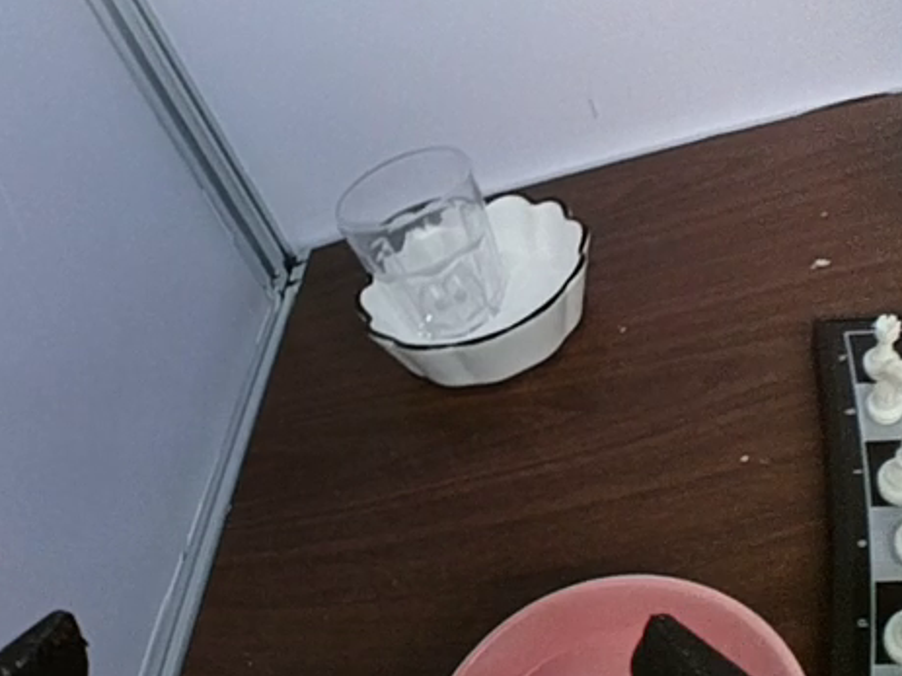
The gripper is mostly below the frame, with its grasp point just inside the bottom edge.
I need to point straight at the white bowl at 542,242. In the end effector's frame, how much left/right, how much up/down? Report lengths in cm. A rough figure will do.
Right: 11cm / down: 3cm.

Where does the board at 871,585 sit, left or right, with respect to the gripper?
Right.

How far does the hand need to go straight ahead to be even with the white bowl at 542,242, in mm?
~319mm.

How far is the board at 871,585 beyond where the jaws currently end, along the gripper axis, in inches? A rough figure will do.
~2in.

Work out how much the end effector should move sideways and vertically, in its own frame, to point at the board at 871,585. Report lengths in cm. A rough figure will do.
Right: 18cm / down: 7cm.

